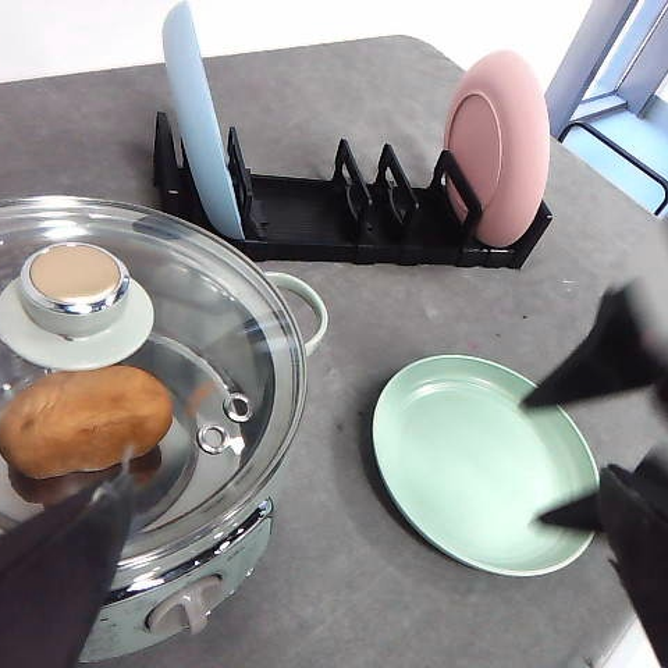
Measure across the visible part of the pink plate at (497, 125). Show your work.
Real size: about 19.2 cm
Opposite edges: (496, 52), (496, 245)
Apparent size = 245 - 52 = 193 px
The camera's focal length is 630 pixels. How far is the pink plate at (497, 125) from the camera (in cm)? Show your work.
Depth = focal length * real size / apparent size = 630 * 19.2 / 193 = 62.7 cm
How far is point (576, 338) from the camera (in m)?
0.696
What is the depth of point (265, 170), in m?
0.731
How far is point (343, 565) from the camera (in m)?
0.448
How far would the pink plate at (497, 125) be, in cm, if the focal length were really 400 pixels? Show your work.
Depth = focal length * real size / apparent size = 400 * 19.2 / 193 = 39.8 cm
